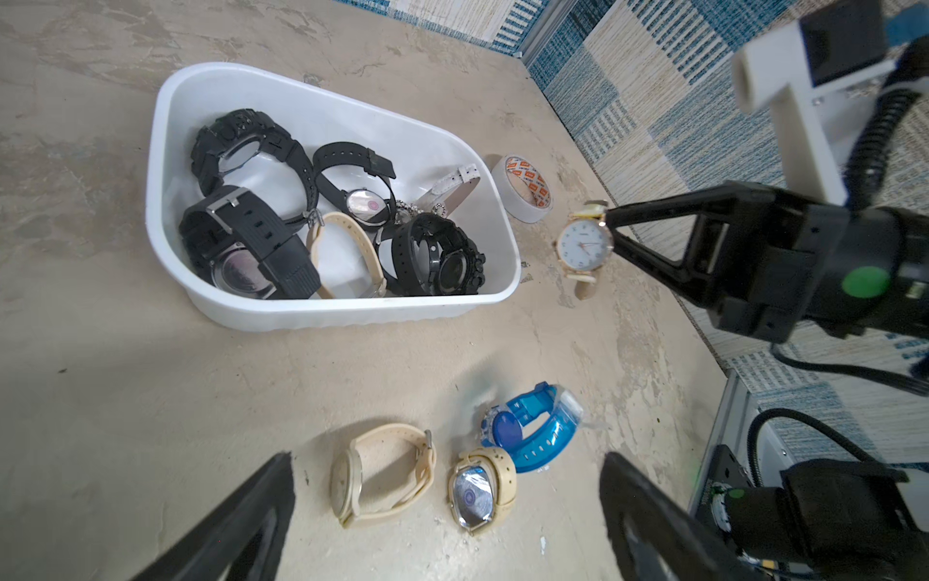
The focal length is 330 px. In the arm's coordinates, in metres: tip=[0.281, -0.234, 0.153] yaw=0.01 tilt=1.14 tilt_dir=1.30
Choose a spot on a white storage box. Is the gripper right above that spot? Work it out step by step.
White storage box: pixel (208, 89)
Spot straight below the gripper: (348, 487)
Offset right in the picture ≈ -0.127 m
Offset up in the picture ≈ 0.189 m
Picture right, in the arm's axes = (cos(yaw), sin(yaw)) = (cos(0.01), sin(0.01)) = (1.000, 0.010)
Picture up, in the arm's axes = (-sin(yaw), cos(yaw)) = (-0.010, 1.000)
Move = offset right × picture right + offset up × picture up = -0.127 × (1.000, 0.010) + 0.189 × (-0.010, 1.000) = (-0.129, 0.188) m
Goal = tip + move = (0.281, -0.234) + (-0.129, 0.188) = (0.152, -0.046) m
Distance to move = √((-0.129)² + 0.188²) = 0.228 m
Lined up (within 0.02 m)? 0.228 ≥ 0.02, so no
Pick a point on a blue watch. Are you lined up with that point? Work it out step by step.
Blue watch: pixel (533, 451)
Spot straight below the gripper: (348, 487)
Offset right in the picture ≈ 0.108 m
Offset up in the picture ≈ 0.019 m
Picture right, in the arm's axes = (cos(yaw), sin(yaw)) = (cos(0.01), sin(0.01)) = (1.000, 0.010)
Picture up, in the arm's axes = (-sin(yaw), cos(yaw)) = (-0.010, 1.000)
Move = offset right × picture right + offset up × picture up = 0.108 × (1.000, 0.010) + 0.019 × (-0.010, 1.000) = (0.108, 0.020) m
Goal = tip + move = (0.281, -0.234) + (0.108, 0.020) = (0.389, -0.214) m
Distance to move = √(0.108² + 0.020²) = 0.110 m
Lined up (within 0.02 m)? 0.110 ≥ 0.02, so no
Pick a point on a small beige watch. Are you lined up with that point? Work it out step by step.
Small beige watch: pixel (585, 238)
Spot straight below the gripper: (348, 487)
Offset right in the picture ≈ 0.096 m
Offset up in the picture ≈ 0.120 m
Picture right, in the arm's axes = (cos(yaw), sin(yaw)) = (cos(0.01), sin(0.01)) = (1.000, 0.010)
Picture up, in the arm's axes = (-sin(yaw), cos(yaw)) = (-0.010, 1.000)
Move = offset right × picture right + offset up × picture up = 0.096 × (1.000, 0.010) + 0.120 × (-0.010, 1.000) = (0.095, 0.121) m
Goal = tip + move = (0.281, -0.234) + (0.095, 0.121) = (0.376, -0.113) m
Distance to move = √(0.095² + 0.121²) = 0.154 m
Lined up (within 0.02 m)? 0.154 ≥ 0.02, so no
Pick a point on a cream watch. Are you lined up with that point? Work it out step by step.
Cream watch: pixel (482, 482)
Spot straight below the gripper: (348, 487)
Offset right in the picture ≈ 0.088 m
Offset up in the picture ≈ 0.004 m
Picture right, in the arm's axes = (cos(yaw), sin(yaw)) = (cos(0.01), sin(0.01)) = (1.000, 0.010)
Picture up, in the arm's axes = (-sin(yaw), cos(yaw)) = (-0.010, 1.000)
Move = offset right × picture right + offset up × picture up = 0.088 × (1.000, 0.010) + 0.004 × (-0.010, 1.000) = (0.088, 0.005) m
Goal = tip + move = (0.281, -0.234) + (0.088, 0.005) = (0.369, -0.229) m
Distance to move = √(0.088² + 0.005²) = 0.088 m
Lined up (within 0.02 m)? 0.088 ≥ 0.02, so no
